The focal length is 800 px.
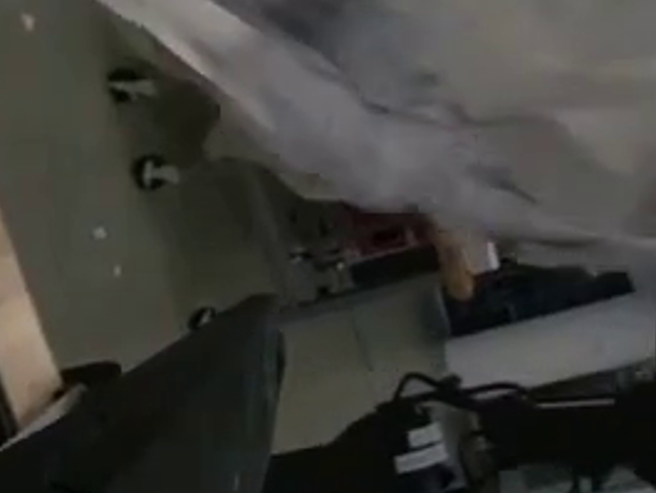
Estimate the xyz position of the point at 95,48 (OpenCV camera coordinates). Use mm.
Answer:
(-779, -672, 2741)

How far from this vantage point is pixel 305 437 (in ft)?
12.25

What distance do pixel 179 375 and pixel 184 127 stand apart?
3.28 meters

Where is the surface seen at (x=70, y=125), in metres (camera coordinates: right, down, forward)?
(-0.768, -0.370, 2.470)

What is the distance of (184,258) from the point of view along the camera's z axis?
2.98 meters

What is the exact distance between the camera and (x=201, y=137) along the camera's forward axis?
3.46m

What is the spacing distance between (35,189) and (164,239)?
0.69 metres

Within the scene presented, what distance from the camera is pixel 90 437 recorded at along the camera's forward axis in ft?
0.23

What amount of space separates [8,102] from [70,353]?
2.255 feet

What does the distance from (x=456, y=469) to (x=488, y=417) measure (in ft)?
0.15

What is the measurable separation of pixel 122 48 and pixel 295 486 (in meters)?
2.56

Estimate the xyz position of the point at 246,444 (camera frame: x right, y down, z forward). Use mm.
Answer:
(-9, 23, 96)

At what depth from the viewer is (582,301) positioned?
19.891ft

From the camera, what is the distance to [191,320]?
293.0 cm

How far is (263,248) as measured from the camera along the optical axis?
3.75 meters

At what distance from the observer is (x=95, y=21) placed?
110.02 inches

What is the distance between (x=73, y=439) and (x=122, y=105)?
289.1 centimetres

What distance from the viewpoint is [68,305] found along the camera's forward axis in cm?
222.9
